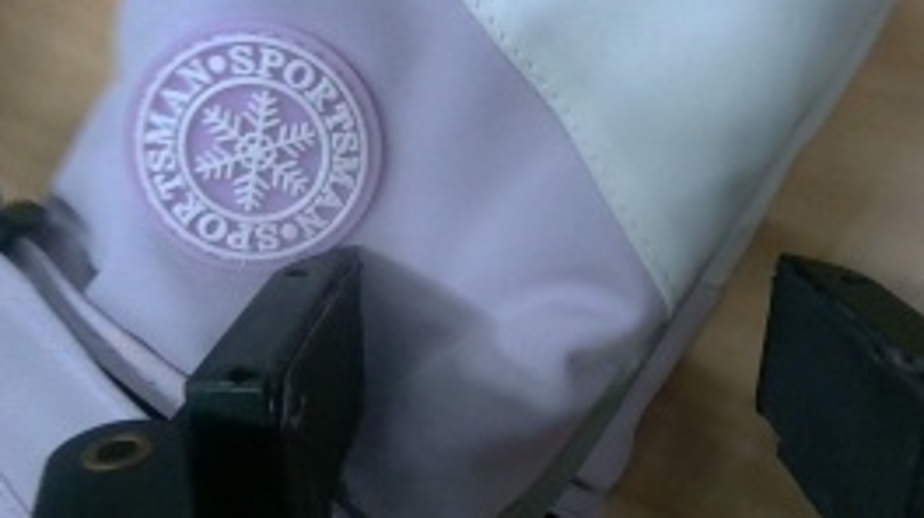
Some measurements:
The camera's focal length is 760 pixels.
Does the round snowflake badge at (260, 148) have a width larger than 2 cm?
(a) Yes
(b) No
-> (a)
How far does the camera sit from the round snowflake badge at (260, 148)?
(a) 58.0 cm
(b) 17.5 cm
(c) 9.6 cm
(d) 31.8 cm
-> (c)
